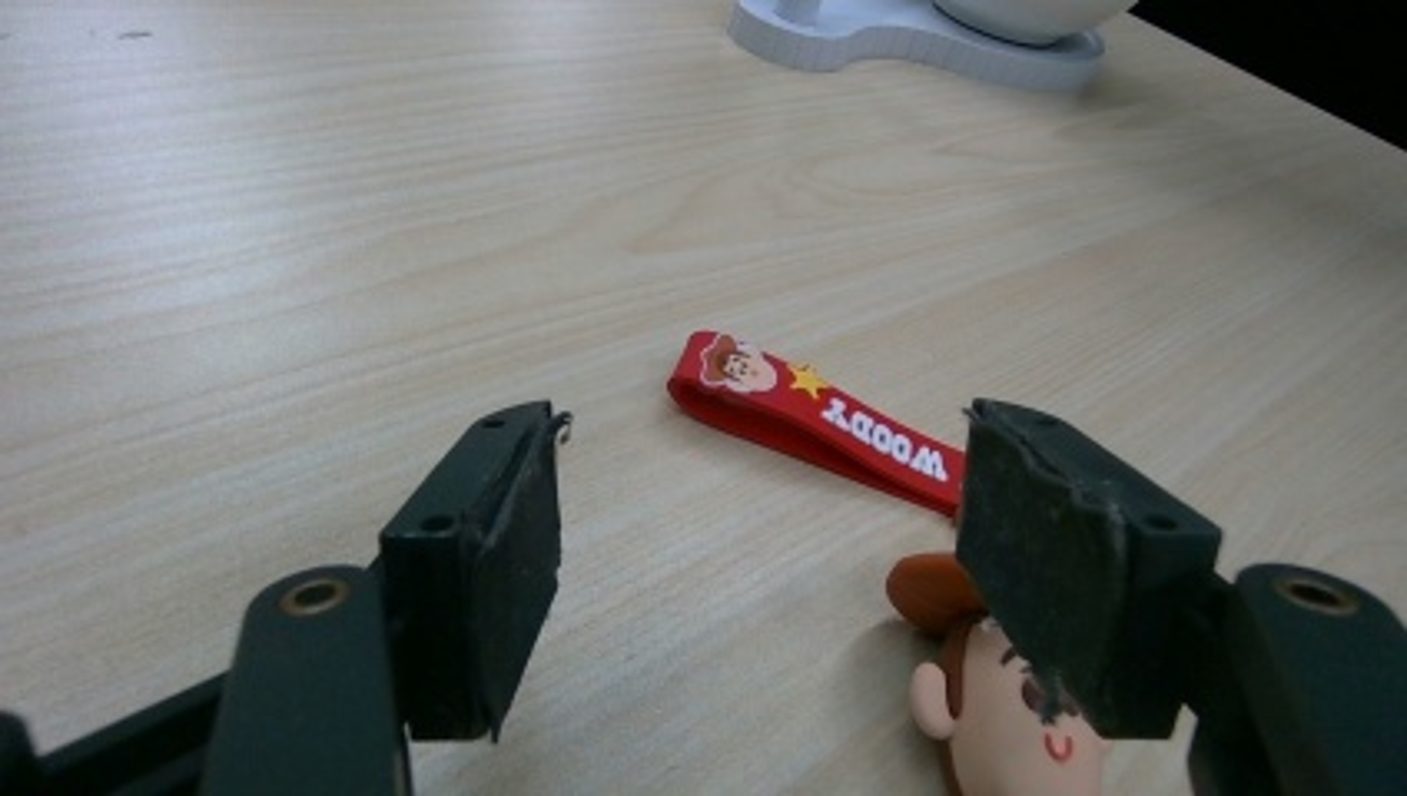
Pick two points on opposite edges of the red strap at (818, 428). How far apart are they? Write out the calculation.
True span ≈ 1.7 cm
Edges: (806, 459), (834, 388)
Span in the image = √((834 − 806)² + (459 − 388)²) = 76 px
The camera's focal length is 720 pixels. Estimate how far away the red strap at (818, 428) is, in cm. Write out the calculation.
Depth = focal length × true span / span in the image = 720 × 1.7 / 76 = 16.1 cm
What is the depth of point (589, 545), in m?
0.137
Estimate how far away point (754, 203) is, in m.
0.235
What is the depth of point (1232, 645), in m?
0.061
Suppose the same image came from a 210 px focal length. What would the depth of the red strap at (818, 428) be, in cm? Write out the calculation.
Depth = focal length × true span / span in the image = 210 × 1.7 / 76 = 4.7 cm
